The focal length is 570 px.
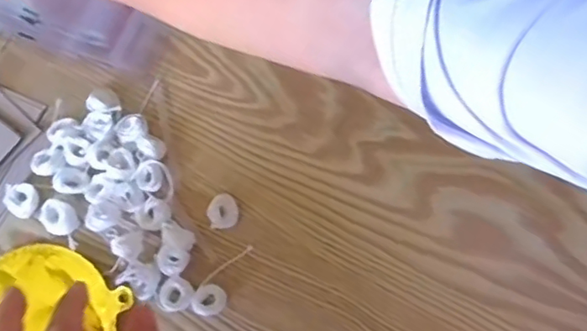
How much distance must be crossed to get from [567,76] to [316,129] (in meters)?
0.204

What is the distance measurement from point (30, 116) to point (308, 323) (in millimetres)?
248

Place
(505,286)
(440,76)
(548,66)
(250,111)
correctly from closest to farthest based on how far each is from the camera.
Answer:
1. (548,66)
2. (440,76)
3. (505,286)
4. (250,111)

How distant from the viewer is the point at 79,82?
1.390 ft

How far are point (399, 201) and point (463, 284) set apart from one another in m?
0.067

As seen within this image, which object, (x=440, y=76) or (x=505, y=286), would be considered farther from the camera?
(x=505, y=286)

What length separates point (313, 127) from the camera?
0.398 metres

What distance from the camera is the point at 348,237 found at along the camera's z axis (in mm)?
374

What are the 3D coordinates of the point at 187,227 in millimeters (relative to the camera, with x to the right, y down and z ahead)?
(-72, 42, 385)

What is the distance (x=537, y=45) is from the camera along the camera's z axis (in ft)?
0.702

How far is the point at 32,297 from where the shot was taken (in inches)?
14.61

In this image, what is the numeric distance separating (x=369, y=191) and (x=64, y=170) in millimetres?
211

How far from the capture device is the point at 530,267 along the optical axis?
0.360 meters

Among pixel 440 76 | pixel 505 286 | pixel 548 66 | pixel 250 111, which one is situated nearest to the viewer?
pixel 548 66

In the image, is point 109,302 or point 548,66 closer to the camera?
point 548,66

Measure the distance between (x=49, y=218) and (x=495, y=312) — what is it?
29.8 centimetres

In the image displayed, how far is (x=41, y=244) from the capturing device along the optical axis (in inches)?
15.16

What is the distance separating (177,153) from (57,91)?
107mm

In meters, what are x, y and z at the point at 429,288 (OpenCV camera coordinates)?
(0.087, 0.079, 0.362)

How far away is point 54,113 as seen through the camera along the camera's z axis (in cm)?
41.5

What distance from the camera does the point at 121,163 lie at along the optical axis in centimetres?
38.4

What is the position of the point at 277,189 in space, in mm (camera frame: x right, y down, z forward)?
(-11, 16, 388)
